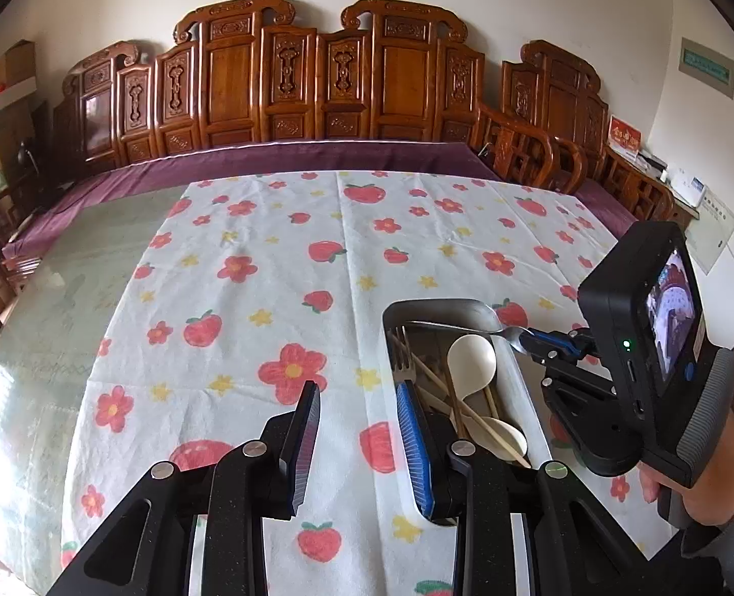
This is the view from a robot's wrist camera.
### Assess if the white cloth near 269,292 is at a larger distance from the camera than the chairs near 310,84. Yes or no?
no

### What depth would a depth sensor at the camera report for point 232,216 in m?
0.493 m

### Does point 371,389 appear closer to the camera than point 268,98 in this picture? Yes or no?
yes

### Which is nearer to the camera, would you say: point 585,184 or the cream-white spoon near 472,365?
the cream-white spoon near 472,365

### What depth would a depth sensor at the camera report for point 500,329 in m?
0.292 m

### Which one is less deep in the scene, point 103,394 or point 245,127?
point 103,394

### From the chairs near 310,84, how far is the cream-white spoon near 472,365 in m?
1.205 m

